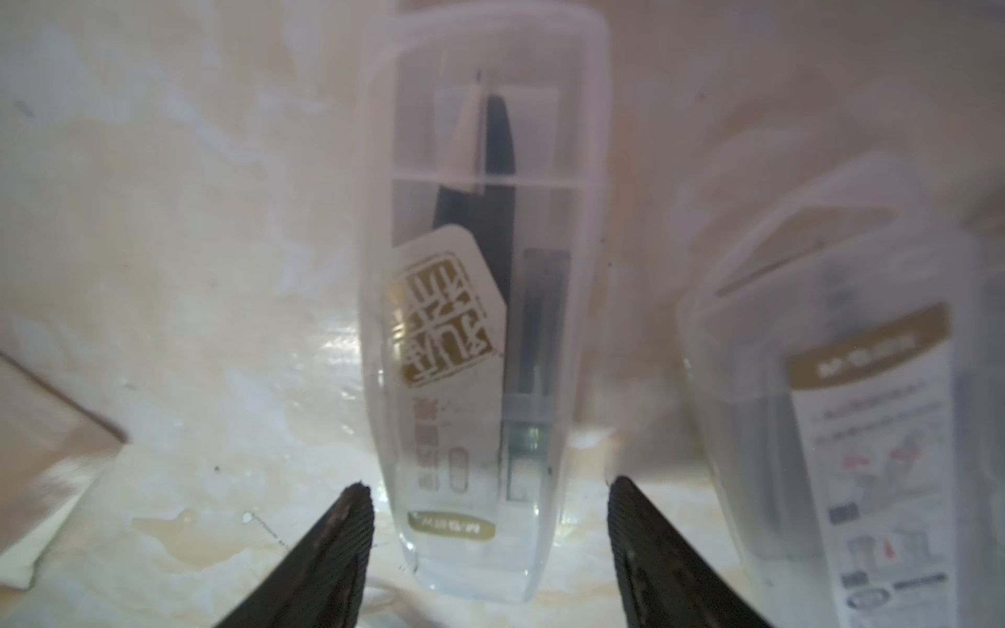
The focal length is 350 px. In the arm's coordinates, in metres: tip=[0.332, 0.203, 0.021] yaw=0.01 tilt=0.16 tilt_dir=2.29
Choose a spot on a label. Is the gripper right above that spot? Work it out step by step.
Label: pixel (877, 572)
Where the gripper would land: (493, 505)
Offset right in the picture ≈ 0.085 m
Offset up in the picture ≈ 0.004 m
Picture right, in the arm's axes = (cos(yaw), sin(yaw)) = (cos(0.01), sin(0.01)) = (1.000, 0.010)
Picture up, in the arm's axes = (-sin(yaw), cos(yaw)) = (-0.010, 1.000)
Move = offset right × picture right + offset up × picture up = 0.085 × (1.000, 0.010) + 0.004 × (-0.010, 1.000) = (0.085, 0.005) m
Goal = tip + move = (0.332, 0.203) + (0.085, 0.005) = (0.417, 0.208) m
Distance to move = √(0.085² + 0.005²) = 0.085 m
Lined up (within 0.02 m)? 0.085 ≥ 0.02, so no
